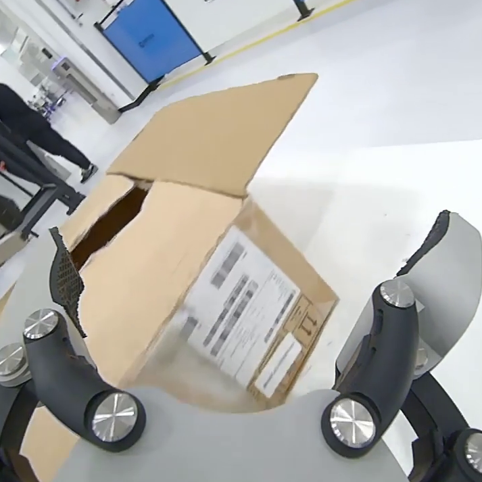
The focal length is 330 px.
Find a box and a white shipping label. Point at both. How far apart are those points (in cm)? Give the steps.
Box: pixel (199, 301), depth: about 21.3 cm
White shipping label: pixel (232, 314), depth: about 23.2 cm
Gap in the image plane: about 2.6 cm
Depth gap = 23.2 - 21.3 = 1.9 cm
Total distance = sqrt(gap in the image plane^2 + depth gap^2) = sqrt(2.6^2 + 1.9^2) = 3.2 cm
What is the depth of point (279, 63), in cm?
251.8
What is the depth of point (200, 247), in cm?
22.0
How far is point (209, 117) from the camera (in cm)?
31.6
